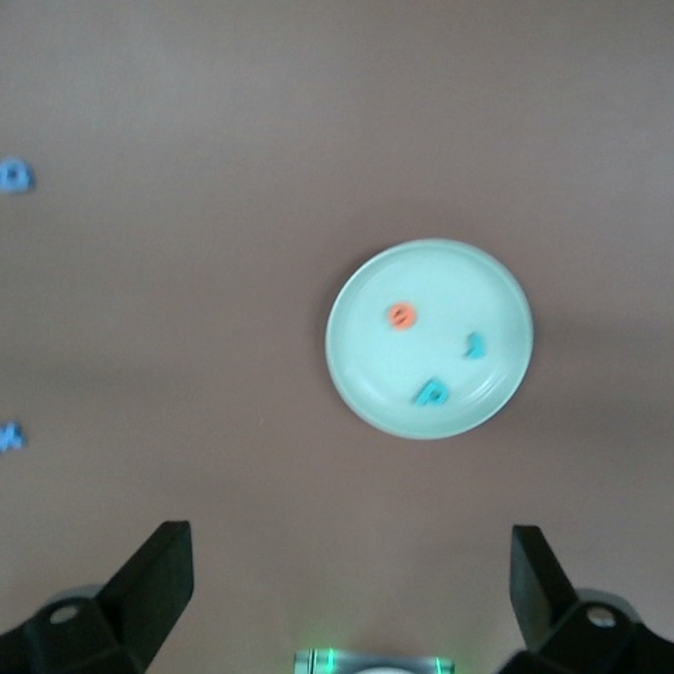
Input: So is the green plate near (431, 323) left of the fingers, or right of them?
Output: right
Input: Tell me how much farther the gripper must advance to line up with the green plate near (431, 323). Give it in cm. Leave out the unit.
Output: 38.0
